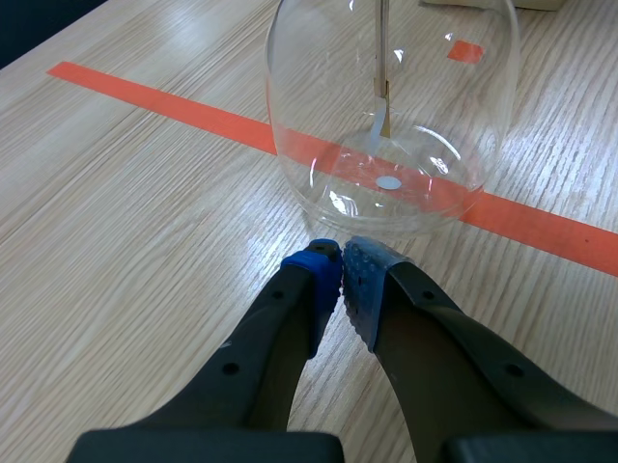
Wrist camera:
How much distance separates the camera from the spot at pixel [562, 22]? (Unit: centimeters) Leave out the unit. 23.5
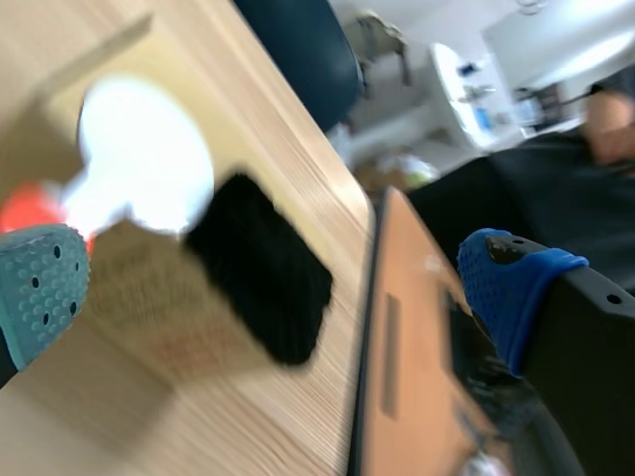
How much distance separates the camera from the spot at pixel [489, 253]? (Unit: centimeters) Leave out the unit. 9.9
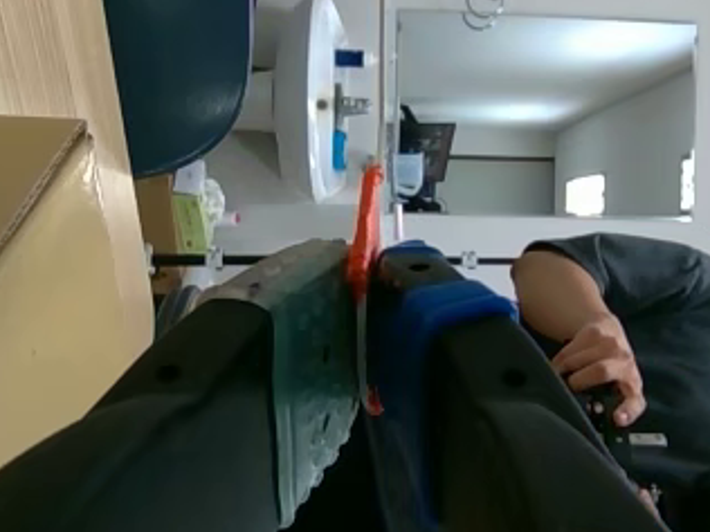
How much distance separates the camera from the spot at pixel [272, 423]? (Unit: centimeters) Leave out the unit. 10.3
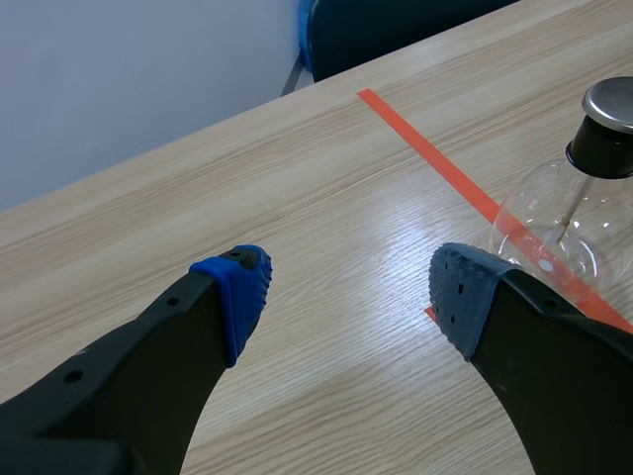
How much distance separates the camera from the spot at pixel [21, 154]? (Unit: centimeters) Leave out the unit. 68.0
